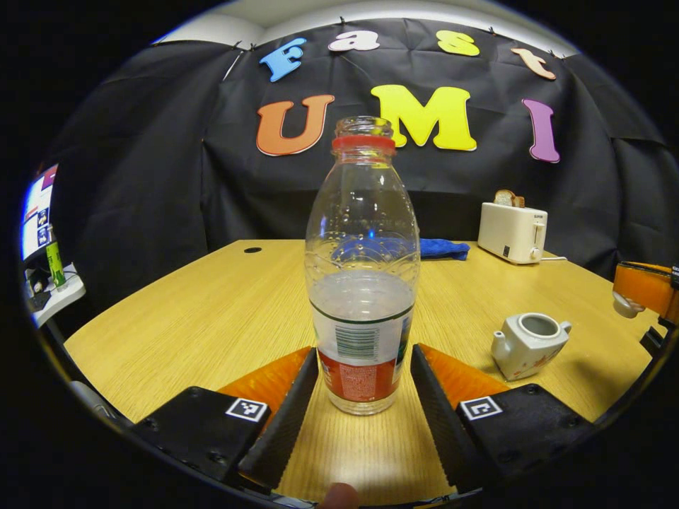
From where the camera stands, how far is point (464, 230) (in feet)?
2.02

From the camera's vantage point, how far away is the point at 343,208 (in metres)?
0.09

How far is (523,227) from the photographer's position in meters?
0.38

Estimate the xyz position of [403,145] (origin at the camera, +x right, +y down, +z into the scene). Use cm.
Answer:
(17.7, -36.4, 57.4)

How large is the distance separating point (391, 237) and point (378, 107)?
70.3 cm

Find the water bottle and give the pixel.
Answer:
(361, 282)

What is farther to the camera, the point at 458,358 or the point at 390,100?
the point at 390,100

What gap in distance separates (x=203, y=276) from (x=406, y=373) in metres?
0.44

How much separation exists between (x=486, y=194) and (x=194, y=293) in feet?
2.61

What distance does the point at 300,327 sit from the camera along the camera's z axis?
0.838ft

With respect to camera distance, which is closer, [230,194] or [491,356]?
[491,356]

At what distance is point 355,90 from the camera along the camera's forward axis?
0.56 m

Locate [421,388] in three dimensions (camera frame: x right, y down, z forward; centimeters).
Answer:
(4.5, 8.9, 10.3)

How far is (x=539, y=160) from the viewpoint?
1.611 feet

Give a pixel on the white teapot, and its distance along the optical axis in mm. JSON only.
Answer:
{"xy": [528, 344], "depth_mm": 111}

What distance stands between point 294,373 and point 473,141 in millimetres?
766

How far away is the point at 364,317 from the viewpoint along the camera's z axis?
0.324ft

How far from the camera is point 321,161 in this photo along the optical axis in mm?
648

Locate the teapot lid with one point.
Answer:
(626, 306)

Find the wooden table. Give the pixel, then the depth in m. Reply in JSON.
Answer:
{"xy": [199, 311], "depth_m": 0.281}

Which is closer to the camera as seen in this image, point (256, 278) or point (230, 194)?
point (256, 278)
